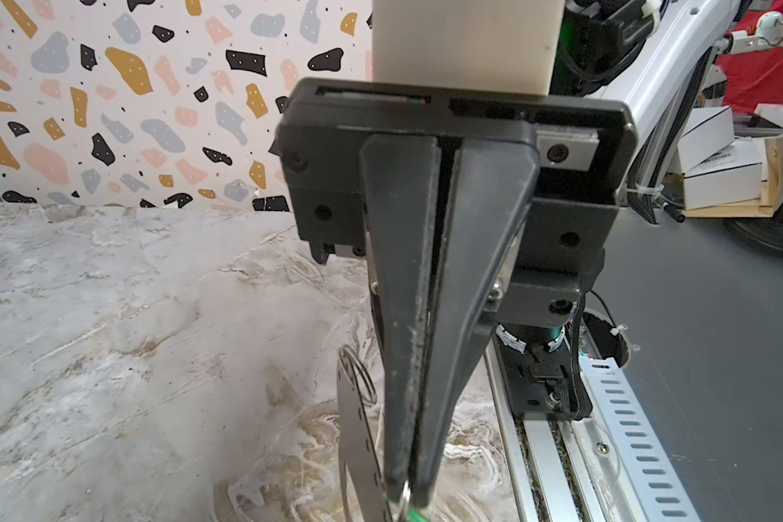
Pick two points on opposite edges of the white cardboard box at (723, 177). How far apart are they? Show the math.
Actual size ≈ 7.1 cm
Edge pixels: (719, 152), (727, 202)
Size in pixels = √((727 - 719)² + (202 - 152)²) = 51 px
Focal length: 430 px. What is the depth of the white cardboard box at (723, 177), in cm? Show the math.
Distance from the camera = focal length × actual size / size in pixels = 430 × 7.1 / 51 = 59.9 cm
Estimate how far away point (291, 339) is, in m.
0.43
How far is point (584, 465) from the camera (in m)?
0.34
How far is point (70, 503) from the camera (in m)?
0.30
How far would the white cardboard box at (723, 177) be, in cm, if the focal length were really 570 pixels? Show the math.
Distance from the camera = focal length × actual size / size in pixels = 570 × 7.1 / 51 = 79.4 cm
